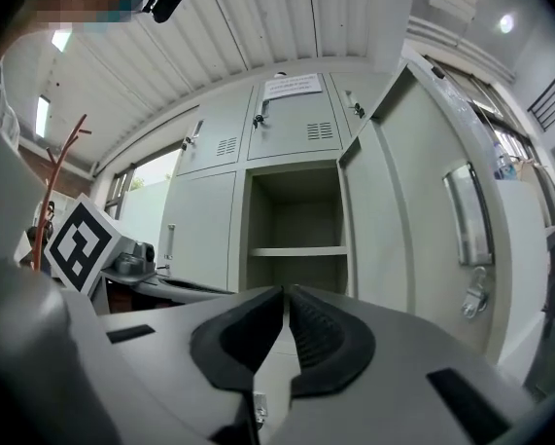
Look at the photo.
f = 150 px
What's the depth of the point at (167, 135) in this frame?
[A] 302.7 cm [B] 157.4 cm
B
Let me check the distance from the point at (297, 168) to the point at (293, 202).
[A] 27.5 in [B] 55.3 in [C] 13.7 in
C
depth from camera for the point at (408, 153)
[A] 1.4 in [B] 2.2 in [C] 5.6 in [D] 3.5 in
C
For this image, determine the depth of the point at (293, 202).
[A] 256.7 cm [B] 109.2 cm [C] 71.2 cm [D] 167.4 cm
C
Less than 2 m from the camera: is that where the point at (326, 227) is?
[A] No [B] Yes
B
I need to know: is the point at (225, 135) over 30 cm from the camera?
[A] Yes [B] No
A
